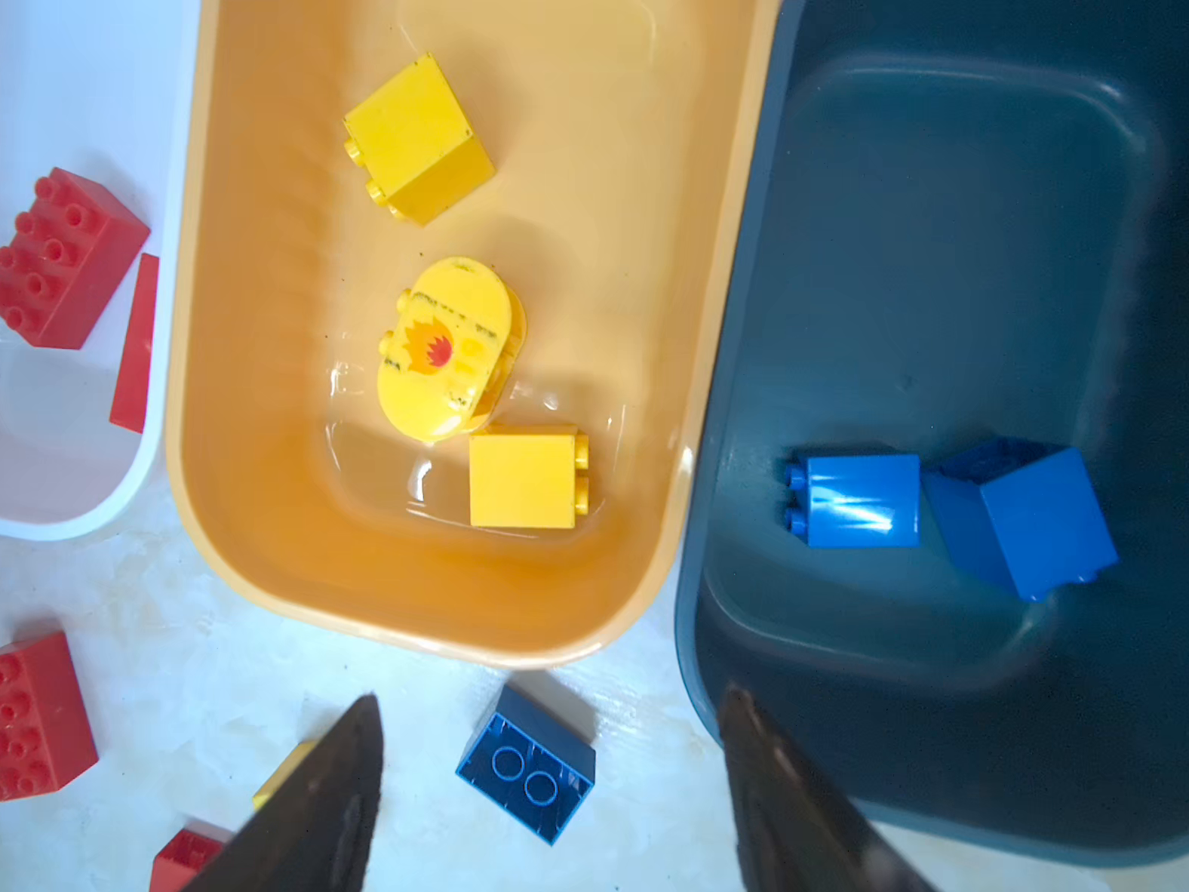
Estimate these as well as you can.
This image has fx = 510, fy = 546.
(1) Assuming the yellow brick located at [416, 146] stays put, should the blue lego located at [526, 762] be carried down or up in the picture to reach it?
a. down b. up
Solution: b
(2) Would a person carrying the yellow brick located at [416, 146] over to the blue brick located at [858, 495] have to move it toward the right or the left side of the photo?
a. right b. left
Solution: a
(3) Would moving the dark blue tub located at [1005, 250] left or right bring it to the horizontal centre of the image?
a. right b. left
Solution: b
